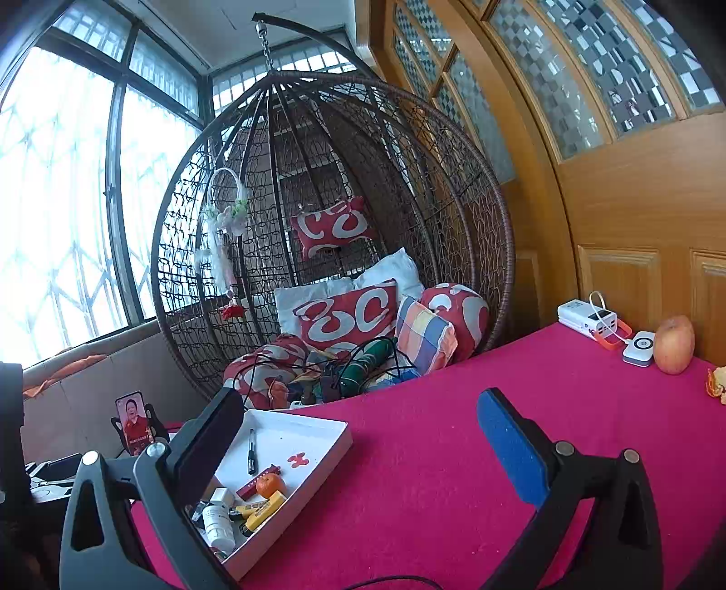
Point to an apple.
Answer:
[674, 345]

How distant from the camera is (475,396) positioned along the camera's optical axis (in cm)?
42.0

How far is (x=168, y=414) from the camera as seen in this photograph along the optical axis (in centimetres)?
68.1

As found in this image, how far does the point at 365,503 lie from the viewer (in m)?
0.278

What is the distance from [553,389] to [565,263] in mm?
351

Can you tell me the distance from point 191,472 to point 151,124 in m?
1.740

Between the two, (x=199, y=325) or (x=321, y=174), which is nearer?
(x=199, y=325)

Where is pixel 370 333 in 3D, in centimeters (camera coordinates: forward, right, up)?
(94.3, 3.8, -9.0)

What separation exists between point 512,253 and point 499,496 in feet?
1.674

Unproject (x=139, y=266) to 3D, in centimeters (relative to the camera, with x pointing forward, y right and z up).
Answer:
(93.1, -95.5, 17.8)

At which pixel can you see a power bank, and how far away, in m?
[590,318], 0.411 m

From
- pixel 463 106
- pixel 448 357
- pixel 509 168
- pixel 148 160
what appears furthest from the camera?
pixel 148 160

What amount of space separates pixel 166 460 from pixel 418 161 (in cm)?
114.7

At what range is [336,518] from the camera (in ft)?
0.863

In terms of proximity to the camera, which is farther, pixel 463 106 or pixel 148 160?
pixel 148 160

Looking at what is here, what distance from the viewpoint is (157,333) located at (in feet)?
2.520

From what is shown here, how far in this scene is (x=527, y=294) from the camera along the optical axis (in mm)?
731

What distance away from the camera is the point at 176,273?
28.63 inches

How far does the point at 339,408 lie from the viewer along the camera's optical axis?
0.530 meters
